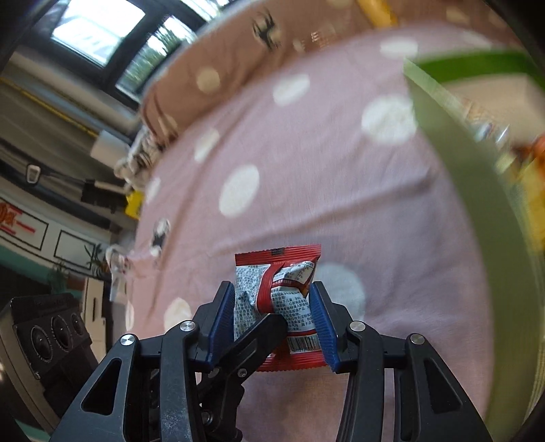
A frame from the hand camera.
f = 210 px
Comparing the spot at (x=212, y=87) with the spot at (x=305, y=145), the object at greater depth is the spot at (x=212, y=87).
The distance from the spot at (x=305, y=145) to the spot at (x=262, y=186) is 2.7 inches.
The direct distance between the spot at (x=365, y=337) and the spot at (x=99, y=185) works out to 57.3 inches.
